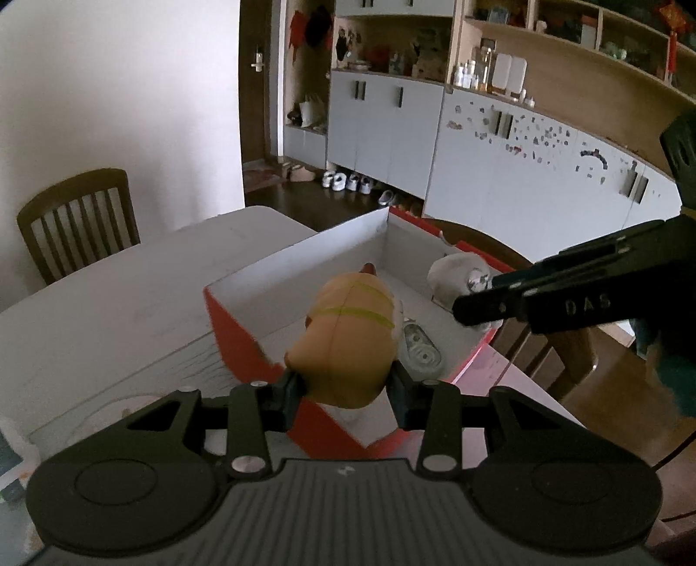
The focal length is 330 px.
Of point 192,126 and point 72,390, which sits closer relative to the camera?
point 72,390

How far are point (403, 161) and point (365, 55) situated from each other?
1.068m

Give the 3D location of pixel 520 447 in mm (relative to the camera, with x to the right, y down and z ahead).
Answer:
(40, 35, 60)

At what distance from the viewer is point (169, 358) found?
0.349 metres

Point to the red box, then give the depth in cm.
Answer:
[230,331], 27.9 cm

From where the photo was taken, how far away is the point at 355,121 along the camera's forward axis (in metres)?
2.207

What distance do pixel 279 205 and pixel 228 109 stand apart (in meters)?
1.245

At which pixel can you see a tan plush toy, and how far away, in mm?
(348, 339), 131 mm

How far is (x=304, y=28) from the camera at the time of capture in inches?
87.94

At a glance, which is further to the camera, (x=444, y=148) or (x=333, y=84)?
(x=333, y=84)

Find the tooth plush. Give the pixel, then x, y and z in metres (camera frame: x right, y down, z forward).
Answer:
(452, 278), at (0.067, -0.008, 0.195)

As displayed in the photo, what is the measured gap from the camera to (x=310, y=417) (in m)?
0.226

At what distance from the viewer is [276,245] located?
547 millimetres

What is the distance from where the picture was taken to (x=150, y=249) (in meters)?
0.514

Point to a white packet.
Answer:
(9, 453)

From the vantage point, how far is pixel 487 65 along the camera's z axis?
5.101 feet

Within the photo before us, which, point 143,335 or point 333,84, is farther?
point 333,84

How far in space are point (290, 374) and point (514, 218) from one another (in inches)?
75.35

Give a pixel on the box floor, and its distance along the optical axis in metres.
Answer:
(451, 338), 0.405 metres

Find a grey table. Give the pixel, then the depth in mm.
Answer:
(108,304), 401 mm

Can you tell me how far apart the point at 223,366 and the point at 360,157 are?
7.506ft

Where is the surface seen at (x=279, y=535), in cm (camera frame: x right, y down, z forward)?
(-1.1, 4.0, 4.1)

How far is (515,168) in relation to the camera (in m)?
1.550
